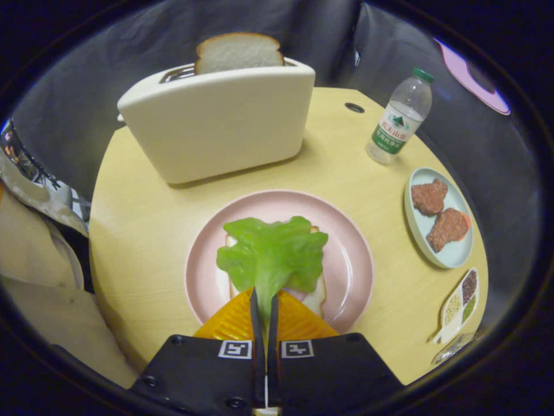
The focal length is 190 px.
Please give distance of the round pale wooden table at (147,219) from the cream-coloured box-shaped toaster at (223,130). Use inches. A rough figure will do. Just the number.
Answer:
7
Please give distance of the spot at pixel (363,193) from the round pink plate at (349,254). Use inches. A rough figure will do. Just the number.
Answer:
5
Please give distance of the spot at pixel (180,315) from the spot at pixel (112,203). Use inches. A rough figure will do. Just the number.
Answer:
9
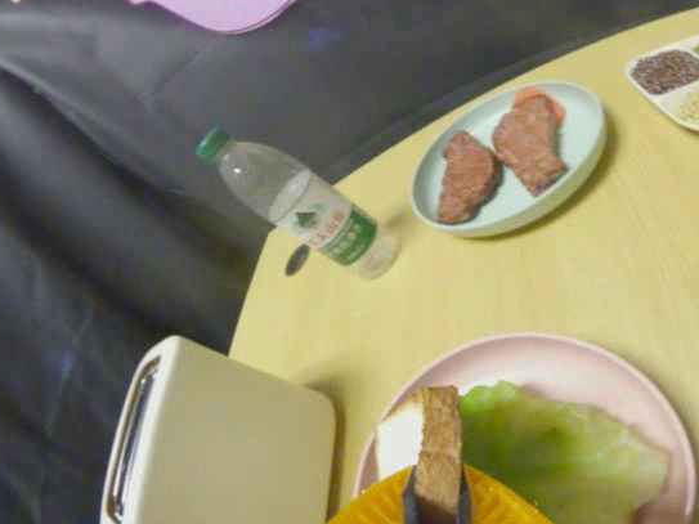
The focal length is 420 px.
Please give distance of the toaster at (216,469) from the greens at (564,452). Use inches. A rough figure will do. Just the number.
Answer:
9
Please give distance of the pink plate at (568,359) from the bottle at (298,205). Use inches. A rough figure will do. Just the number.
Answer:
10
Please give distance of the spot at pixel (285,446) from the spot at pixel (368,126). Use inches. A rough figure will do. Just the number.
Answer:
22
